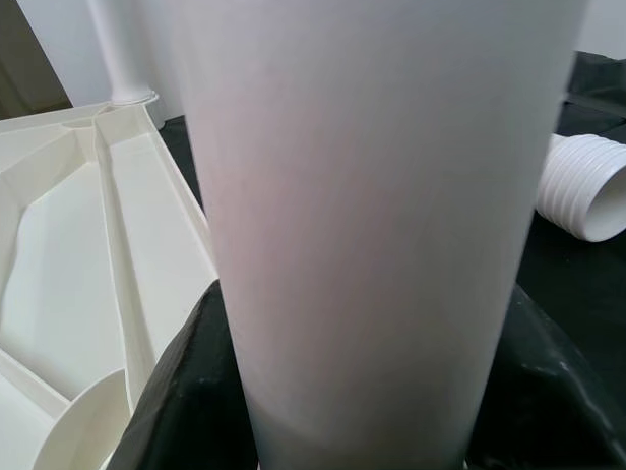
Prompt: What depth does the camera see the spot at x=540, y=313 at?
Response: 6.5 centimetres

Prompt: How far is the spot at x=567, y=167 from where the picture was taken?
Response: 20.6 centimetres

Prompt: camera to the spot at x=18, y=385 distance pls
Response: 14.1 centimetres

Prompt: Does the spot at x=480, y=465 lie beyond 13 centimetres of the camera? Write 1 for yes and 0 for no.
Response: 0

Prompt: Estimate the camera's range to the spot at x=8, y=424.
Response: 12.7 centimetres

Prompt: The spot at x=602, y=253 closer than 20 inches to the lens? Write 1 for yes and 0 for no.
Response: 1

